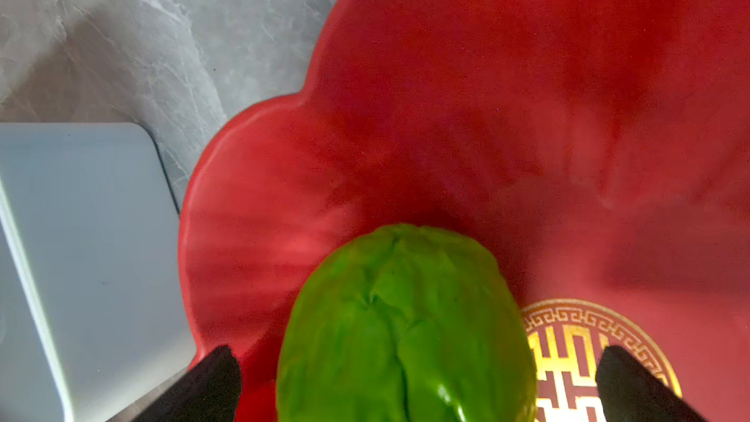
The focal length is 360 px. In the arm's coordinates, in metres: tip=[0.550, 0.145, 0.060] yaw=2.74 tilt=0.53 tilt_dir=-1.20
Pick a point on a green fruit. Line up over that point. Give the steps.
Green fruit: pixel (404, 364)
Spot straight below the gripper: (418, 364)
Error right in the image ≈ 0.004 m
Error up in the image ≈ 0.011 m
Image right, in the arm's axes = (cos(yaw), sin(yaw)) = (cos(2.74), sin(2.74)) = (-0.920, 0.391)
Image up, in the arm's axes = (-sin(yaw), cos(yaw)) = (-0.391, -0.920)
Move = error right × image right + error up × image up = 0.004 × (-0.920, 0.391) + 0.011 × (-0.391, -0.920) = (-0.008, -0.009) m
New position = tip + move = (0.550, 0.145) + (-0.008, -0.009) = (0.542, 0.136) m
Length of the move = √((-0.008)² + (-0.009)²) = 0.012 m
Already lined up (within 0.02 m)? 0.012 < 0.02, so yes
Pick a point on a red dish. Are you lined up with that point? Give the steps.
Red dish: pixel (585, 74)
Spot straight below the gripper: (418, 364)
Error right in the image ≈ 0.038 m
Error up in the image ≈ 0.071 m
Image right, in the arm's axes = (cos(yaw), sin(yaw)) = (cos(2.74), sin(2.74)) = (-0.920, 0.391)
Image up, in the arm's axes = (-sin(yaw), cos(yaw)) = (-0.391, -0.920)
Move = error right × image right + error up × image up = 0.038 × (-0.920, 0.391) + 0.071 × (-0.391, -0.920) = (-0.063, -0.050) m
New position = tip + move = (0.550, 0.145) + (-0.063, -0.050) = (0.487, 0.095) m
Length of the move = √((-0.063)² + (-0.050)²) = 0.080 m
Lined up (within 0.02 m)? 0.080 ≥ 0.02, so no
